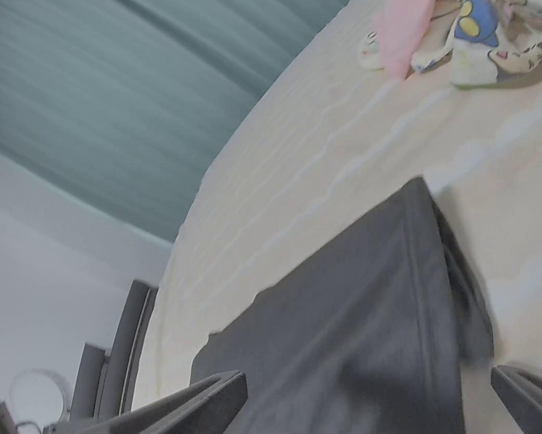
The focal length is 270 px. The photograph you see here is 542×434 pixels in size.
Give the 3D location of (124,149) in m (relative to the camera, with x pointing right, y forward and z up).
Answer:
(-1.097, 1.977, 0.495)

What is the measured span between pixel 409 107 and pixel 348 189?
0.086 m

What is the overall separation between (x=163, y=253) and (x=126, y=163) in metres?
0.927

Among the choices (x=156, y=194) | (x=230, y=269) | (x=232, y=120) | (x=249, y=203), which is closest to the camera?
(x=230, y=269)

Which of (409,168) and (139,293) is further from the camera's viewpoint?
(139,293)

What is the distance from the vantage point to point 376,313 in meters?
0.112

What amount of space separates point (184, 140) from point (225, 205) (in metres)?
1.439

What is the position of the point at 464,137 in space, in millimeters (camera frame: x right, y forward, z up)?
(111, 129, 51)

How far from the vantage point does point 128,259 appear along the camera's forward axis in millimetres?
2425

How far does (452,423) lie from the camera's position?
0.062 m

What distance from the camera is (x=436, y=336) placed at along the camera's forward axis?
0.268 ft

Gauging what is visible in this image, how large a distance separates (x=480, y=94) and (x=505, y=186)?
7.7cm

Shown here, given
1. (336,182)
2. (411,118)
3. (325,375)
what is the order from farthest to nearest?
(336,182) > (411,118) > (325,375)

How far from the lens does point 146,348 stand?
84.1 centimetres

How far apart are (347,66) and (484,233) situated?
0.393 m

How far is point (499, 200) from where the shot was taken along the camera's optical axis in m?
0.095

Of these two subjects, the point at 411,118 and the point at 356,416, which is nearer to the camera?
the point at 356,416

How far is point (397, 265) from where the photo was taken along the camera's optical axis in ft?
0.371

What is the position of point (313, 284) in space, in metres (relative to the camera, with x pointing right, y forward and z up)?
(0.025, 0.163, -0.042)

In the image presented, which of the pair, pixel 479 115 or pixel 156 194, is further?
pixel 156 194

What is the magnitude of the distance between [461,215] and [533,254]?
4.4 centimetres

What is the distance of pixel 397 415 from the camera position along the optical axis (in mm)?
81

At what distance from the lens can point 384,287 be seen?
114 millimetres
